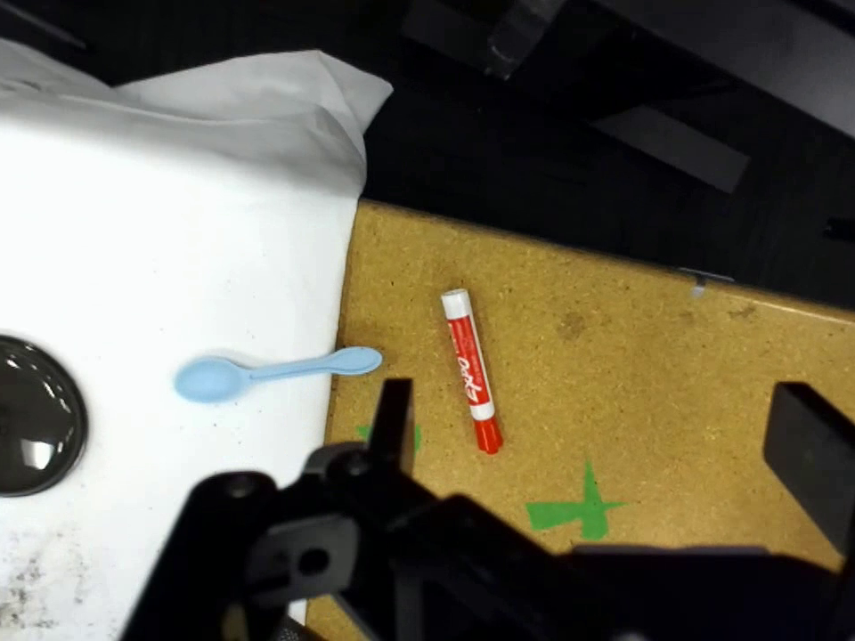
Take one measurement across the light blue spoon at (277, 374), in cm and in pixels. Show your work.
Physical span ≈ 14.0 cm
Opposite edges: (173, 382), (375, 368)
Apparent span = √((375 − 173)² + (382 − 368)²) = 202 px
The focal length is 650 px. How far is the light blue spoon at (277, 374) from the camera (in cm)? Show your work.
Distance from the camera = focal length × physical span ÷ apparent span = 650 × 14.0 ÷ 202 = 45.0 cm
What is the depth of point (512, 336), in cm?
45.3
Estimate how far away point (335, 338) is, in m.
0.45
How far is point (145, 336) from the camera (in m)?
0.45
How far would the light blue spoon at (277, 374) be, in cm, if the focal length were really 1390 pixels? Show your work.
Distance from the camera = focal length × physical span ÷ apparent span = 1390 × 14.0 ÷ 202 = 96.3 cm
